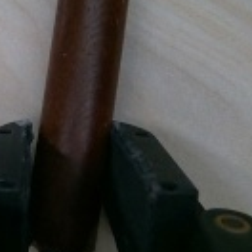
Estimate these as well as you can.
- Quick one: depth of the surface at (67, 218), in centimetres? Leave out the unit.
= 8.5
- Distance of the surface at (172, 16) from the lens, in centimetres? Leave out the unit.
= 12.3
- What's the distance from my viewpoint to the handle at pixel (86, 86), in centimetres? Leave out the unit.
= 8.6
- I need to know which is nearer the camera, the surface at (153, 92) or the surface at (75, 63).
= surface at (75, 63)
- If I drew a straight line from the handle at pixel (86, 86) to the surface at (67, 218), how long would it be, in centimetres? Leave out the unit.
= 2.7
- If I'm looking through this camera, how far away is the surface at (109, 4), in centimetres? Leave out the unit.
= 8.8
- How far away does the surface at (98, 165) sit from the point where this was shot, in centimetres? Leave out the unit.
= 8.9
